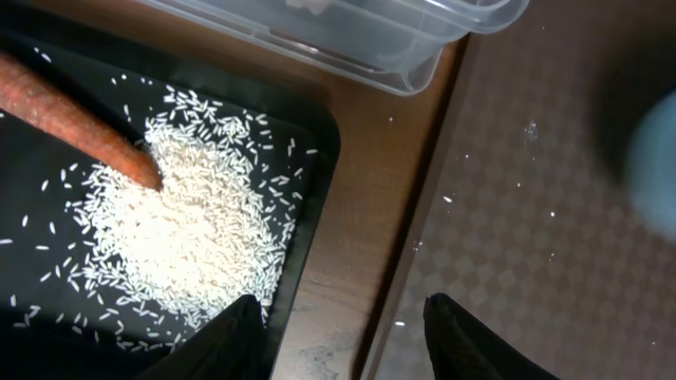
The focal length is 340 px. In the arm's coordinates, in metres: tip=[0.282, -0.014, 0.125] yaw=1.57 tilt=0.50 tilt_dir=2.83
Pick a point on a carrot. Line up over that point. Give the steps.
Carrot: pixel (32, 99)
Spot straight below the gripper: (305, 244)
Gap right in the picture: about -0.149 m
Gap up in the picture: about 0.081 m
Picture right, in the arm's axes = (cos(yaw), sin(yaw)) = (cos(1.57), sin(1.57)) = (0.001, 1.000)
Picture up, in the arm's axes = (-sin(yaw), cos(yaw)) = (-1.000, 0.001)
Move = gap right * picture right + gap up * picture up = -0.149 * (0.001, 1.000) + 0.081 * (-1.000, 0.001) = (-0.081, -0.149) m
New position = tip + move = (0.282, -0.014) + (-0.081, -0.149) = (0.201, -0.163) m
Length of the move = sqrt((-0.081)^2 + (-0.149)^2) = 0.170 m
Lined up before moving (within 0.02 m)? 0.170 >= 0.02, so no
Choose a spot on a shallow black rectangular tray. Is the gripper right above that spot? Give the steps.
Shallow black rectangular tray: pixel (92, 56)
Spot straight below the gripper: (305, 244)
Gap right in the picture: about -0.131 m
Gap up in the picture: about 0.114 m
Picture right, in the arm's axes = (cos(yaw), sin(yaw)) = (cos(1.57), sin(1.57)) = (0.001, 1.000)
Picture up, in the arm's axes = (-sin(yaw), cos(yaw)) = (-1.000, 0.001)
Move = gap right * picture right + gap up * picture up = -0.131 * (0.001, 1.000) + 0.114 * (-1.000, 0.001) = (-0.114, -0.131) m
New position = tip + move = (0.282, -0.014) + (-0.114, -0.131) = (0.168, -0.145) m
Length of the move = sqrt((-0.114)^2 + (-0.131)^2) = 0.174 m
Lined up (within 0.02 m)? 0.174 >= 0.02, so no
